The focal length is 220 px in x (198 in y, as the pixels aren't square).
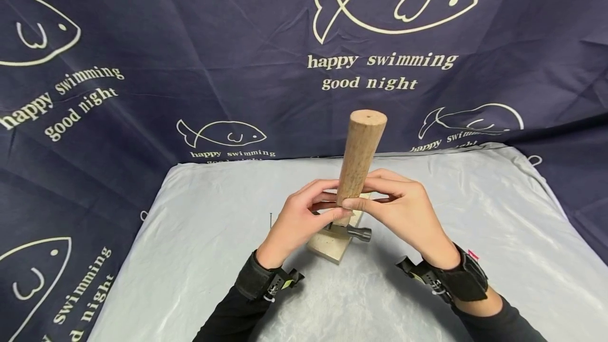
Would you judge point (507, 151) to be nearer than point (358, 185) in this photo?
No

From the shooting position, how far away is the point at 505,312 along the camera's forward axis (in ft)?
0.935

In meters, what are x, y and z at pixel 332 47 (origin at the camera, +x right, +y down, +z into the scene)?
(0.044, -0.243, 0.393)

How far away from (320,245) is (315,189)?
0.201 meters

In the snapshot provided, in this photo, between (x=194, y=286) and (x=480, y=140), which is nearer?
(x=194, y=286)

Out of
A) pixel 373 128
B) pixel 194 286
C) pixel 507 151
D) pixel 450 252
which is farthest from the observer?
pixel 507 151

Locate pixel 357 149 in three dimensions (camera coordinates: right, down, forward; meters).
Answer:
(0.052, -0.025, 0.232)

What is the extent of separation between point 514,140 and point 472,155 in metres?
0.099

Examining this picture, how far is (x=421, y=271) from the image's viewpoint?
0.315 m

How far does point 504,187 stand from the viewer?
1.858 feet

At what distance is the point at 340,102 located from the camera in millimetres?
484

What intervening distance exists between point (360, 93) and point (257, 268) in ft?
1.335

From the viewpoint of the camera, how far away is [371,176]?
0.329 metres

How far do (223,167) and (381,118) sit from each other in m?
0.590

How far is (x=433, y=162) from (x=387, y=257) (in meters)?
0.344

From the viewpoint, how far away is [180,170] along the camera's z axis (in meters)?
0.694

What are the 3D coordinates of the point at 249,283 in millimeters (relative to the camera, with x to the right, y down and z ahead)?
(-82, 175, 312)

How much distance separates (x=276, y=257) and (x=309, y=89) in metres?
0.360

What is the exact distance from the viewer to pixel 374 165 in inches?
25.44

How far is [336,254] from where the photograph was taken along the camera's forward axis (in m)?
0.459

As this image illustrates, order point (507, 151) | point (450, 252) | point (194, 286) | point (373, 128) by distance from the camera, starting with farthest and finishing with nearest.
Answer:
point (507, 151) > point (194, 286) > point (450, 252) > point (373, 128)

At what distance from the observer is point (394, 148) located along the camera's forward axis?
1.956 feet

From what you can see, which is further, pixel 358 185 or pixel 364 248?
pixel 364 248
